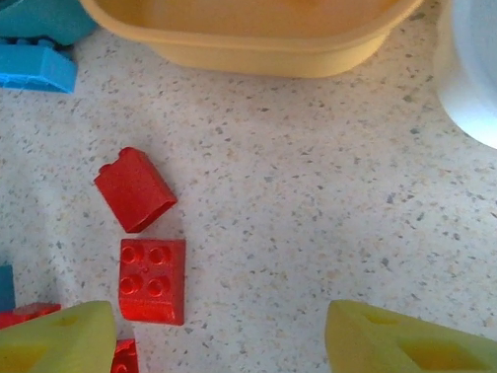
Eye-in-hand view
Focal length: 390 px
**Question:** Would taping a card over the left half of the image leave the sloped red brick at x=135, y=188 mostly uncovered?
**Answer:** no

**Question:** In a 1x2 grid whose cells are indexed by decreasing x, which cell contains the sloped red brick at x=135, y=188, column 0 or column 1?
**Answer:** column 1

